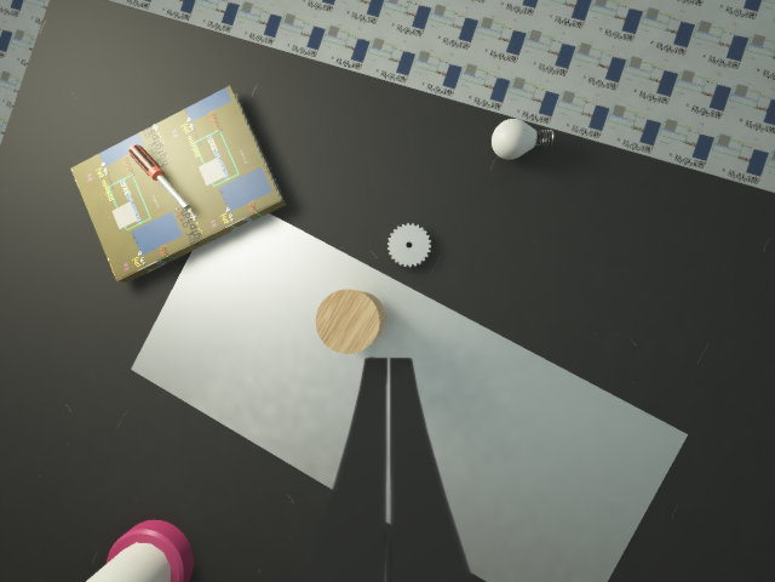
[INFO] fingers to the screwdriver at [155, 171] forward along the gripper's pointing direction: 31.5 centimetres
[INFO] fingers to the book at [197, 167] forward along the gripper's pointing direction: 32.8 centimetres
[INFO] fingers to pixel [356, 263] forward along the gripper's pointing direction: 29.3 centimetres
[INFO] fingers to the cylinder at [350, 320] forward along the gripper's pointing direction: 20.9 centimetres
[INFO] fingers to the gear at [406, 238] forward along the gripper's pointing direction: 29.0 centimetres
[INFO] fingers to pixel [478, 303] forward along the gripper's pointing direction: 26.8 centimetres
